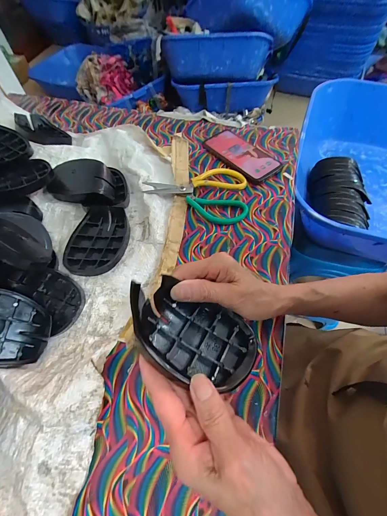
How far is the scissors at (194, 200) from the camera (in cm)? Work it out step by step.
Edge pixels: (142, 191), (246, 186)
Actual size across the view ≈ 18.8 cm
Size in the image = √((246 − 142)² + (191 − 186)²) = 104 px
Focal length ≈ 250 px
Depth = focal length × actual size / size in the image = 250 × 18.8 / 104 = 45.2 cm
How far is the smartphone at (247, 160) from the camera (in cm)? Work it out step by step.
Edge pixels: (213, 136), (271, 176)
Actual size across the view ≈ 14.1 cm
Size in the image = √((271 − 213)² + (176 − 136)²) = 70 px
Depth = focal length × actual size / size in the image = 250 × 14.1 / 70 = 50.4 cm
